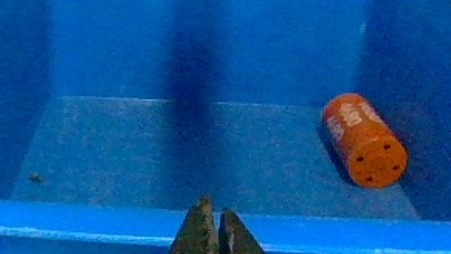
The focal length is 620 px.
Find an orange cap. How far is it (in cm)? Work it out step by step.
Location: (361, 140)
Endpoints: (328, 102), (393, 183)
Size in pixels = √((393 − 328)² + (183 − 102)²) = 104 px
Physical size ≈ 8.6 cm
Depth = focal length × physical size / size in pixels = 620 × 8.6 / 104 = 51.3 cm
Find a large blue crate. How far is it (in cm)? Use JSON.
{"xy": [96, 226], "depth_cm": 16.6}
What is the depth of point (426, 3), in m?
0.456
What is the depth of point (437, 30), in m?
0.435
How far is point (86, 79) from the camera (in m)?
0.604
